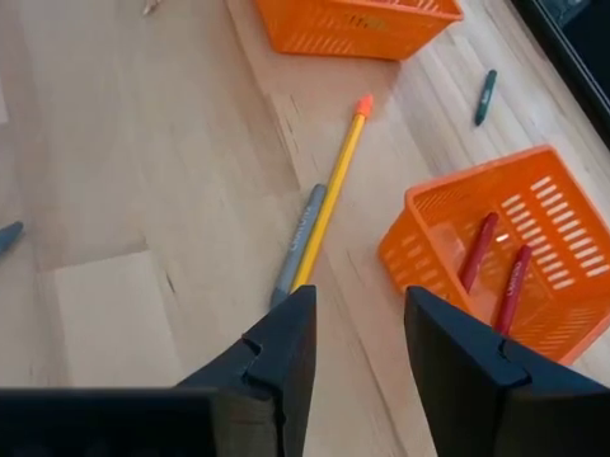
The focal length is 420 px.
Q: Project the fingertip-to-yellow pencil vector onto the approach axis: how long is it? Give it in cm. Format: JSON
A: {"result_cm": 21.5}
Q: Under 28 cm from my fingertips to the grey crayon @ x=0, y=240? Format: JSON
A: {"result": true}
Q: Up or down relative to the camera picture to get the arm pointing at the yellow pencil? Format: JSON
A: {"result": "up"}
